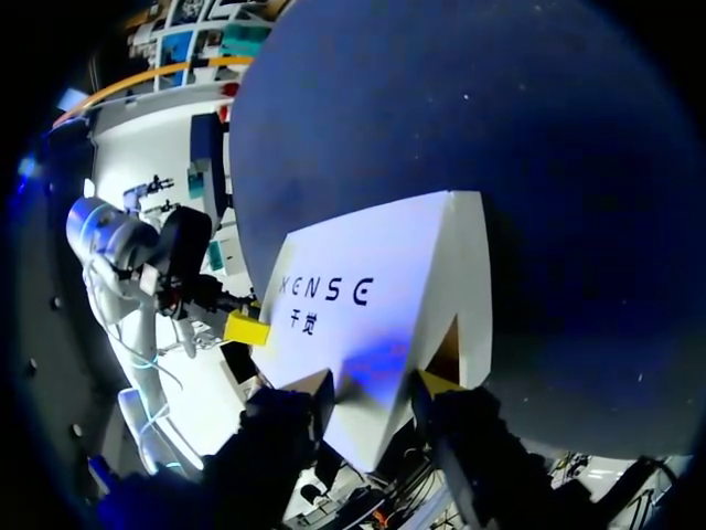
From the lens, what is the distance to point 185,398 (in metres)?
2.139

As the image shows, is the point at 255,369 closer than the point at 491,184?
No

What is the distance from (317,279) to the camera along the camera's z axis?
0.158 metres

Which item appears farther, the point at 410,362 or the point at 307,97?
the point at 307,97

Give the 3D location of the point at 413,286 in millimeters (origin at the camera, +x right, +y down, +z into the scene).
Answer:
(19, 1, 97)

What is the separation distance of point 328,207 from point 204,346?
174.1 centimetres

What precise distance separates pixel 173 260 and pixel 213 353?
318.0cm

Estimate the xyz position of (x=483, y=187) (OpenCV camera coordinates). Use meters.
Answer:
(0.074, -0.063, 0.128)

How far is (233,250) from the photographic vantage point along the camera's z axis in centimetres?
245.1

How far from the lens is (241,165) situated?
0.494 metres

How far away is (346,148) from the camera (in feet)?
0.672

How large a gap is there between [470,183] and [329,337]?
133mm

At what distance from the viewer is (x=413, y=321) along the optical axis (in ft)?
0.307

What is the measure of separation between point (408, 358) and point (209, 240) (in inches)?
9.73

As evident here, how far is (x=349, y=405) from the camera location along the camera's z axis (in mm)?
105

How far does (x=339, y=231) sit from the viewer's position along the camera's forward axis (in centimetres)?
15.6

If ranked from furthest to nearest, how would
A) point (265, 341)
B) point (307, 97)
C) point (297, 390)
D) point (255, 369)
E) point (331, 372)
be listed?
1. point (255, 369)
2. point (307, 97)
3. point (265, 341)
4. point (331, 372)
5. point (297, 390)
